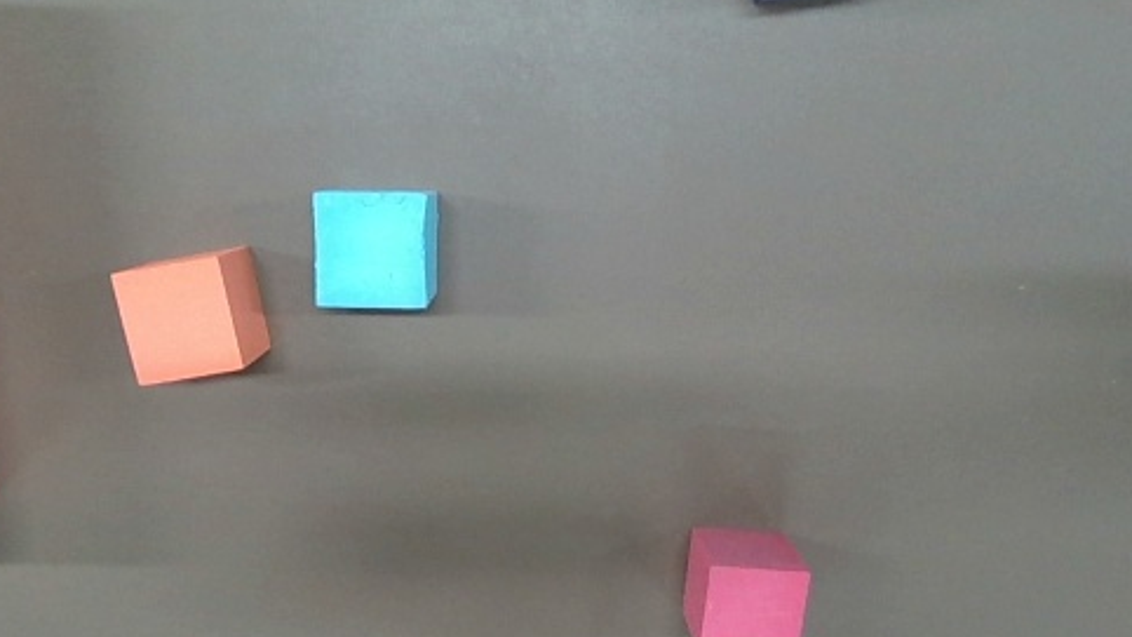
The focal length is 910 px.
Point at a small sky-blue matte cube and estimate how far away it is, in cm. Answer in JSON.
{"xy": [372, 236], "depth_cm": 47.0}
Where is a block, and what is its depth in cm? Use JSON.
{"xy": [191, 309], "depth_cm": 48.3}
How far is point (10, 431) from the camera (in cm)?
56.7
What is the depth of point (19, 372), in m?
0.56
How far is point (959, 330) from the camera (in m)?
0.54
